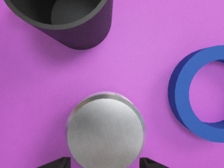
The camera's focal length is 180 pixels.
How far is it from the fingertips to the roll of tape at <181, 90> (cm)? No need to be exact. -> The distance from the fingertips to the roll of tape at <181, 90> is 11 cm.
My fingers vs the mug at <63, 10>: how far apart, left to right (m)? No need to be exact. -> The side-to-side move that centers the gripper on the mug at <63, 10> is 0.05 m to the left.
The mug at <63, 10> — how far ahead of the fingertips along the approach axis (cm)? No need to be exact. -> The approach-axis offset between the TCP and the mug at <63, 10> is 9 cm.
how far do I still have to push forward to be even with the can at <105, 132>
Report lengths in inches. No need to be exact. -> In the pointing direction, the distance still to close between the jaws and the can at <105, 132> is 2 in.
